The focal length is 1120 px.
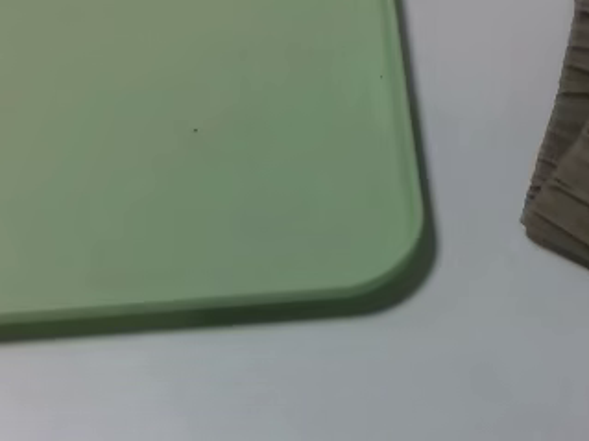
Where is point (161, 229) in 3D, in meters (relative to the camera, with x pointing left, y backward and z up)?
(0.051, -0.431, -0.004)

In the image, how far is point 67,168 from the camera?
45.0cm

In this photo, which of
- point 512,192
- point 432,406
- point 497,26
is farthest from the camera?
point 497,26

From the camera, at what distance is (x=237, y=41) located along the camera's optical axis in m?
0.48

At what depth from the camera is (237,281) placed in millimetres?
416

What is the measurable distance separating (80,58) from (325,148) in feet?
0.38

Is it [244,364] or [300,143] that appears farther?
[300,143]

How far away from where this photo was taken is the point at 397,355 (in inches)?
15.62

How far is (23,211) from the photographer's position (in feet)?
1.44

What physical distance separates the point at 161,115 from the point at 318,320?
0.12m

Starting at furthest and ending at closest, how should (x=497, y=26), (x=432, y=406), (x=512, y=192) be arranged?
(x=497, y=26)
(x=512, y=192)
(x=432, y=406)

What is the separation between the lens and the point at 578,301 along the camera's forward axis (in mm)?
405

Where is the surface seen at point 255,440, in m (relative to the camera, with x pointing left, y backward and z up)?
(0.013, -0.381, -0.075)

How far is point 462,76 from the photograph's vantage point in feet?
1.55

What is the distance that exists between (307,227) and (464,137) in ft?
0.25

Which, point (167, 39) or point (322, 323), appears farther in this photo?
point (167, 39)

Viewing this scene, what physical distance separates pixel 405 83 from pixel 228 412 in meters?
0.16

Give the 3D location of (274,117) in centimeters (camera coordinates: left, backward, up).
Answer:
(0.8, -46.0, 4.2)

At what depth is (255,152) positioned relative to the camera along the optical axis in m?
0.45

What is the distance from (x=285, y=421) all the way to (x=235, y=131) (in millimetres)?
129

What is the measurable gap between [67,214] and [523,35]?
20.5cm

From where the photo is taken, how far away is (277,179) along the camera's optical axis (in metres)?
0.44
